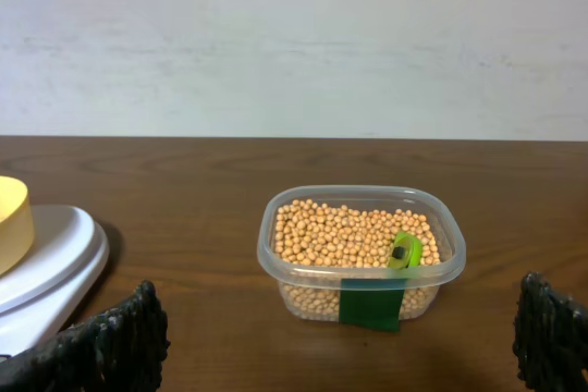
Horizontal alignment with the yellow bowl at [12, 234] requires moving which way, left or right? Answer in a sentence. From the hand's current position, the yellow bowl at [12, 234] is to the left.
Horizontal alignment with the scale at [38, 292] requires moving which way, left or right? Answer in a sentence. From the hand's current position, the scale at [38, 292] is to the left.
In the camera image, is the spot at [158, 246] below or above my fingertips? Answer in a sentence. In the camera image, the spot at [158, 246] is above the fingertips.
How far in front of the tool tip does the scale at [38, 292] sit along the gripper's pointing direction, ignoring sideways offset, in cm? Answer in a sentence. Along the gripper's pointing direction, the scale at [38, 292] lies ahead of the fingertips by 14 centimeters.
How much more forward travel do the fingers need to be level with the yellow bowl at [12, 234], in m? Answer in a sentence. Looking down the gripper's axis, the fingertips are behind the yellow bowl at [12, 234] by 0.16 meters.
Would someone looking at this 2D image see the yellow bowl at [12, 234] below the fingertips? No.
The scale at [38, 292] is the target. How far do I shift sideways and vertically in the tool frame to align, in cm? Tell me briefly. Move 23 centimeters to the left and 11 centimeters down.
